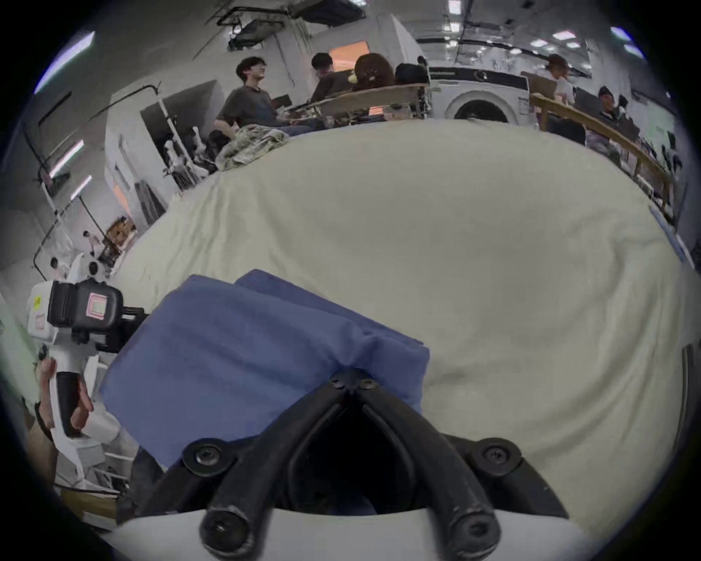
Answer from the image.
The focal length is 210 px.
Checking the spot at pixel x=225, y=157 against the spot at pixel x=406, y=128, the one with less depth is the spot at pixel x=406, y=128.
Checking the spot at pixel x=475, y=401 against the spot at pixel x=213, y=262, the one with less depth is the spot at pixel x=475, y=401.
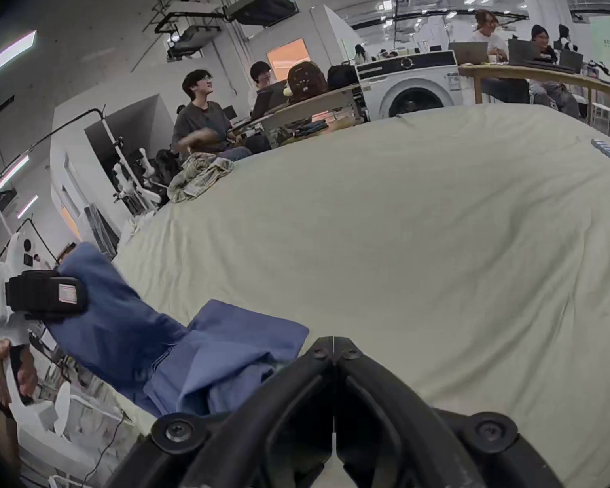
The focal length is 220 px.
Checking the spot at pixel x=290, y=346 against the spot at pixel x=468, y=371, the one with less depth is the spot at pixel x=468, y=371.
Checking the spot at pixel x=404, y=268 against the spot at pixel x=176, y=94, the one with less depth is the spot at pixel x=404, y=268.
